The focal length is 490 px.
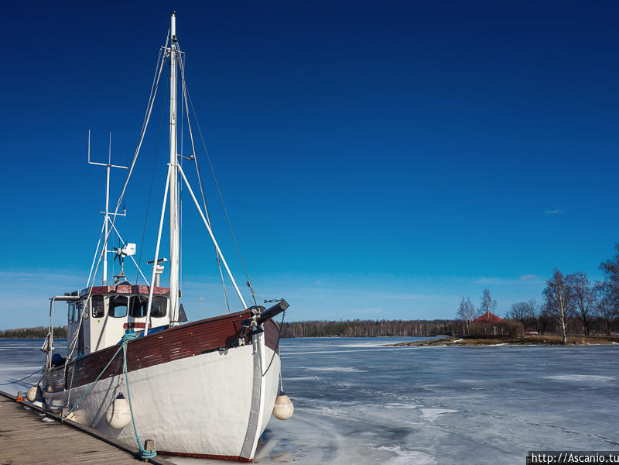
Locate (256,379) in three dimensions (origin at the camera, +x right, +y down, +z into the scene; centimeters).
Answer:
(-93, 259, 858)

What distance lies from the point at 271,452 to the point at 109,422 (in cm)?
312

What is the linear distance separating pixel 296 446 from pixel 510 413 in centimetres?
621

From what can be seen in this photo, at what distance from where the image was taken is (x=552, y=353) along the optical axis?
1535 inches

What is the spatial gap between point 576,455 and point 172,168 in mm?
9625

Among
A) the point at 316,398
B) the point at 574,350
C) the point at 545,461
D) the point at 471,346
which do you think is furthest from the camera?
the point at 471,346

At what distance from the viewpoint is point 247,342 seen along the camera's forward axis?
852cm

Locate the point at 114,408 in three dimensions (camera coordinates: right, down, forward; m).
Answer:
(-3.50, 3.16, 8.75)

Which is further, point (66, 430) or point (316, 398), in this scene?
point (316, 398)

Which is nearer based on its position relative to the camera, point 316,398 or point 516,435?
point 516,435

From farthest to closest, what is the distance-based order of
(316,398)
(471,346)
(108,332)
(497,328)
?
(497,328), (471,346), (316,398), (108,332)

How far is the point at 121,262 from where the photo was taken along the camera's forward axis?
1375 cm

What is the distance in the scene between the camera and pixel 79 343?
42.1ft

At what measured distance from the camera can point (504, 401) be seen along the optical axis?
586 inches

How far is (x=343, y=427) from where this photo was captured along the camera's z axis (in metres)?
11.6

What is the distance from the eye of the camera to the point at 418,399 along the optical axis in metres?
15.7

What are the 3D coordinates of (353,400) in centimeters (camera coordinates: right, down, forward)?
(144, 540, 1564)

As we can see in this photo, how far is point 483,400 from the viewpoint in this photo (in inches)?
595

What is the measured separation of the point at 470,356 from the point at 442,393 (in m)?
24.0

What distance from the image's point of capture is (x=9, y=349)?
68.2m

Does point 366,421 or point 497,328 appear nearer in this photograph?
point 366,421

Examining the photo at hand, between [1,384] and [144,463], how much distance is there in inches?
739

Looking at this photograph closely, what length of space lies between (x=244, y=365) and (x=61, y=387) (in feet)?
20.0
